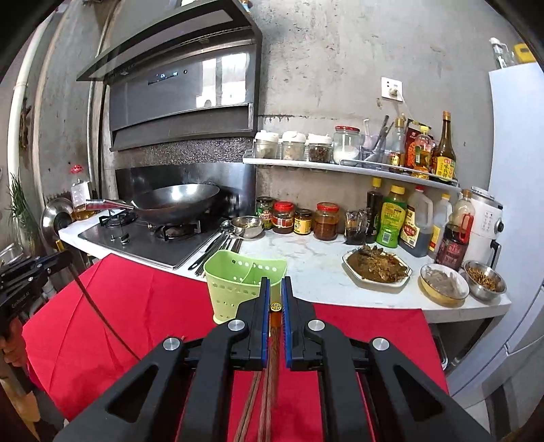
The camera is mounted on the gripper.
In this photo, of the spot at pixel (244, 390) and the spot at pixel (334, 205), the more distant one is the spot at pixel (334, 205).
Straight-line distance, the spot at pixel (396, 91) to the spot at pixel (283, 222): 69.7 cm.
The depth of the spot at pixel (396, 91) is 55.9 cm.
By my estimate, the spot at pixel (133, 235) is 72.9 cm from the camera.
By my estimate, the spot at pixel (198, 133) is 77.2 cm from the camera.
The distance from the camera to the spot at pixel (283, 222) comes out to 80.9 cm.
